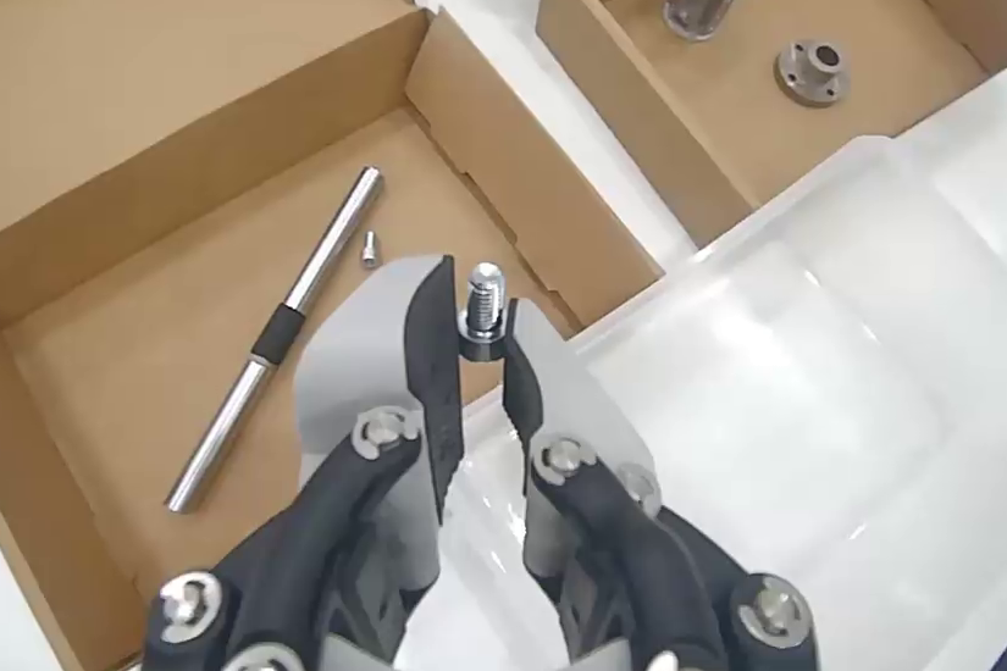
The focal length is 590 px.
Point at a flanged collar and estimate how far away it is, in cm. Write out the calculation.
Location: (813, 68)
Opposite edges: (811, 40), (811, 106)
Span in the image = 106 − 40 = 66 px
Actual span ≈ 4.7 cm
Depth = focal length × actual span ÷ span in the image = 590 × 4.7 ÷ 66 = 42.0 cm
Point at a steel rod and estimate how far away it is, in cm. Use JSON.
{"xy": [287, 338], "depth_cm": 33.5}
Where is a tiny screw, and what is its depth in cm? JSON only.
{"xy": [371, 245], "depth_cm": 36.0}
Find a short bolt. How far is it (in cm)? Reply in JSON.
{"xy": [487, 300], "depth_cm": 12.8}
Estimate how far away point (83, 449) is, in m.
0.315
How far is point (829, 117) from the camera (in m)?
0.412
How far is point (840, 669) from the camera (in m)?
0.317
